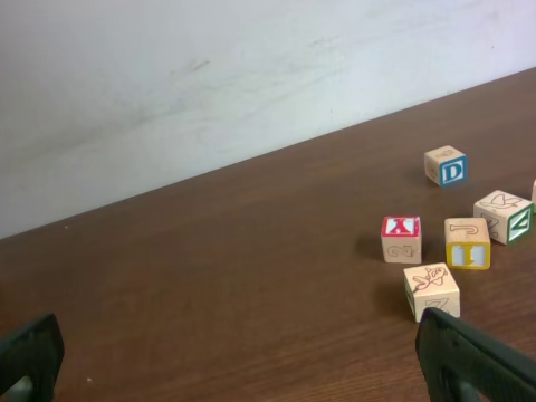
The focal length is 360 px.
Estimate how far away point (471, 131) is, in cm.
48.1
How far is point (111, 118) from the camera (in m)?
0.59
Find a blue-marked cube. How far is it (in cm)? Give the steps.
Pixel: (446, 161)
Endpoints: (442, 146), (449, 185)
Apparent span = sqrt((449 - 442)^2 + (185 - 146)^2) = 40 px
Real span: about 4.4 cm
Depth = focal length * real span / apparent span = 360 * 4.4 / 40 = 39.6 cm
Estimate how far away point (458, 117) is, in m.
0.52
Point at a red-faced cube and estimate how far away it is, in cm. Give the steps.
Pixel: (401, 233)
Endpoints: (401, 217), (401, 262)
Apparent span = 262 - 217 = 45 px
Real span: about 4.1 cm
Depth = focal length * real span / apparent span = 360 * 4.1 / 45 = 32.8 cm
